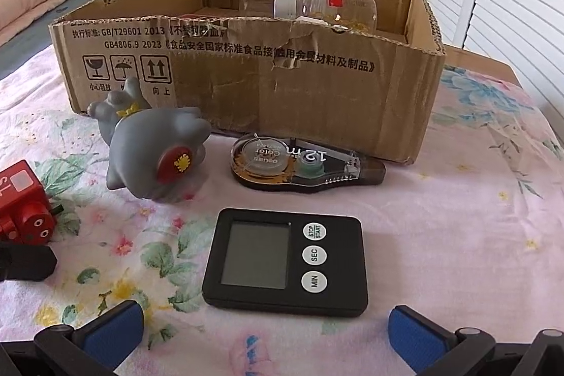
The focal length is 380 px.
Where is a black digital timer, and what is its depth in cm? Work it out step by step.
Position in the image: (286, 262)
Edges: (209, 257), (365, 268)
Size in pixels = √((365 - 209)² + (268 - 257)²) = 156 px
True size ≈ 6.8 cm
Depth = focal length × true size / size in pixels = 380 × 6.8 / 156 = 16.6 cm
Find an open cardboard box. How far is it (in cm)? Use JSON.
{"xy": [259, 73], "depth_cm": 19.8}
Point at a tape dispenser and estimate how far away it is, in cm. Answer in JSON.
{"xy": [306, 168], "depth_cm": 20.3}
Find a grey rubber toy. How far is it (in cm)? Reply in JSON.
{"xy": [156, 155], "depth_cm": 17.3}
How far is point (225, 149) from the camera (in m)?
0.23
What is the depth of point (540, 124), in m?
0.27
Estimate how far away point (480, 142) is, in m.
0.24
